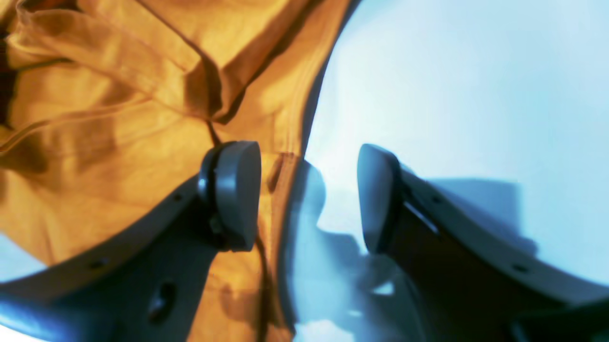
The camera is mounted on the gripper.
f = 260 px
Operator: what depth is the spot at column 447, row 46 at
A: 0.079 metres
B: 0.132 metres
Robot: B: 0.132 metres
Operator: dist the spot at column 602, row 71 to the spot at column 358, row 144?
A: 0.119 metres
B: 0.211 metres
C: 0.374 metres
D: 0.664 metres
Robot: A: 0.119 metres
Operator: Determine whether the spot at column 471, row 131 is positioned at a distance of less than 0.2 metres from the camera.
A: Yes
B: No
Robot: A: Yes
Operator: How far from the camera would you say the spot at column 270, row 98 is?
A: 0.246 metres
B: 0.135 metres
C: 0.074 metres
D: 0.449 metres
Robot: B: 0.135 metres
